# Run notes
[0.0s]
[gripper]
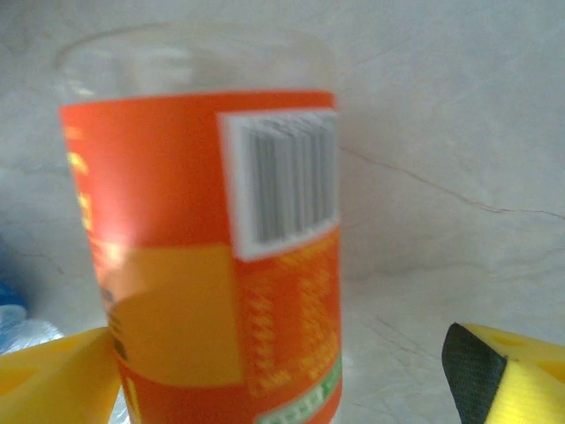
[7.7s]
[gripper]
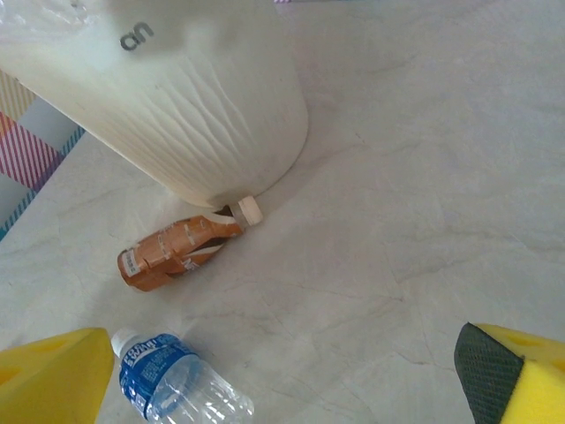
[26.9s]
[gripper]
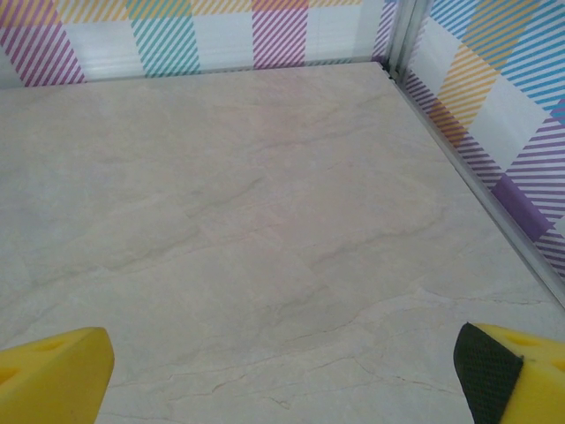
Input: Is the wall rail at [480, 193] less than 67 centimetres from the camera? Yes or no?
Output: yes
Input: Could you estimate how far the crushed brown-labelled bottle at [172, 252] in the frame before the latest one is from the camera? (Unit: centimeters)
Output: approximately 36.8 centimetres
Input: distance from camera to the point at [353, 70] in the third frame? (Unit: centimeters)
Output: approximately 56.6 centimetres
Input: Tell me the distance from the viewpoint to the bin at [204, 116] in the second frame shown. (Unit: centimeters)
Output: approximately 29.4 centimetres
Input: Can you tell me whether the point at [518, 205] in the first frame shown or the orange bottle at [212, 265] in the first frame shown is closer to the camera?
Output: the orange bottle at [212, 265] in the first frame shown
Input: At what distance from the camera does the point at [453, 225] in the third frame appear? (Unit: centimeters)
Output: approximately 36.7 centimetres
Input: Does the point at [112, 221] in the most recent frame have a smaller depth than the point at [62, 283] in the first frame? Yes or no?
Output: no
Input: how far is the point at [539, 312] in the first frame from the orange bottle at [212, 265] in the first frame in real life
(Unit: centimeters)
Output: approximately 10.6 centimetres
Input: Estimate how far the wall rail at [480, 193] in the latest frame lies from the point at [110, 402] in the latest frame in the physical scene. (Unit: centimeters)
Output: approximately 43.9 centimetres
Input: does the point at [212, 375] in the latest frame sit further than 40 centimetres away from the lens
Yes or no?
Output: no
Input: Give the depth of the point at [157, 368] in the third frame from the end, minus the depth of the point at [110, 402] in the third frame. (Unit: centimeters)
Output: -18.1 centimetres
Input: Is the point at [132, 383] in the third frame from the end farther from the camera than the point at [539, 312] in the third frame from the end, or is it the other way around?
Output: the point at [539, 312] in the third frame from the end
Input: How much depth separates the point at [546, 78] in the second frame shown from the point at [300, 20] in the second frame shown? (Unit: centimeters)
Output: approximately 20.5 centimetres
